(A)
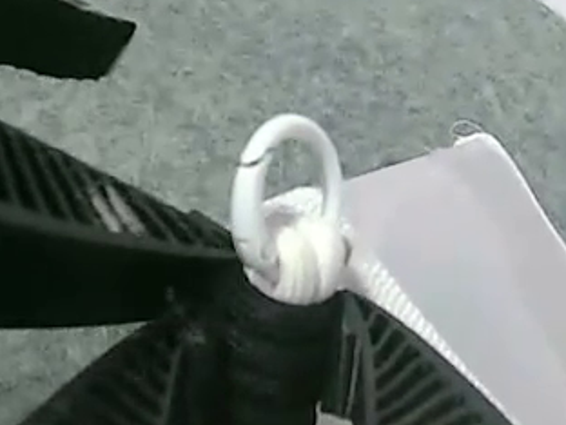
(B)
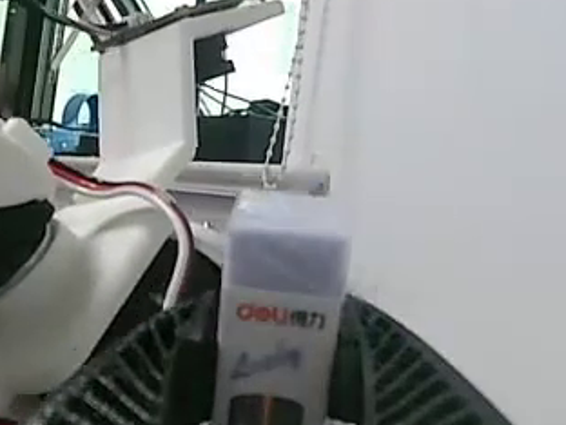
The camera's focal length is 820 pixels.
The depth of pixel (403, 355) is 11 cm.
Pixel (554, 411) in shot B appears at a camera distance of 54 cm.
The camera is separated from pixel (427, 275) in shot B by 63 cm.
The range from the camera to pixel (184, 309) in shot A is 12 cm.
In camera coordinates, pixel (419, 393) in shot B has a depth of 10 cm.
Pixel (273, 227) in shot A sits 13 cm from the camera.
